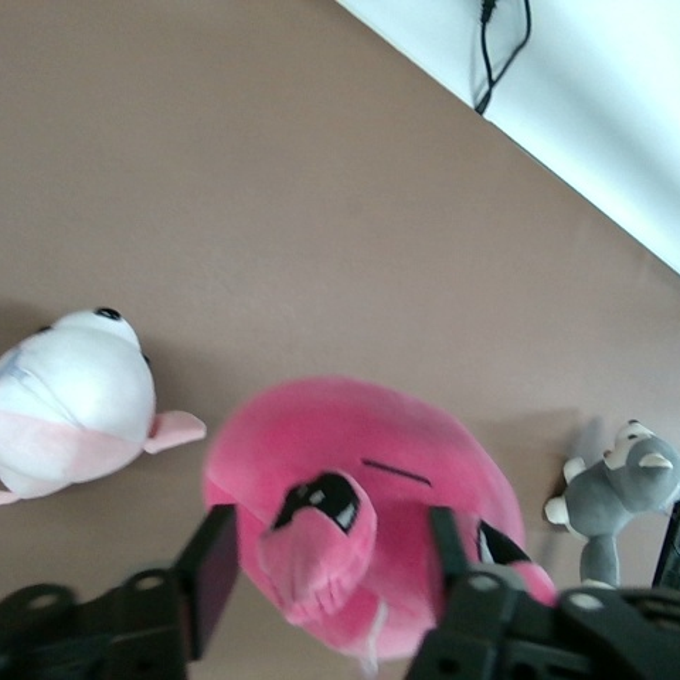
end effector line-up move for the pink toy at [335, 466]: 0 centimeters right; 2 centimeters up
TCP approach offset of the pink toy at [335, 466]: 2 centimeters
